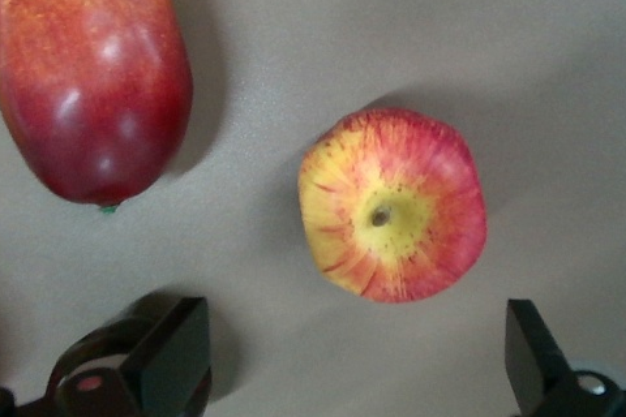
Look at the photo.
<question>pointing at the mango-like fruit at 85,34: required horizontal and vertical move
Roughly is fine.</question>
<answer>left 4 inches and up 4 inches</answer>
<question>Is the apple at 390,205 at a distance of less than 3.7 inches from the tips of the gripper fingers? Yes or no?</question>
<answer>yes</answer>
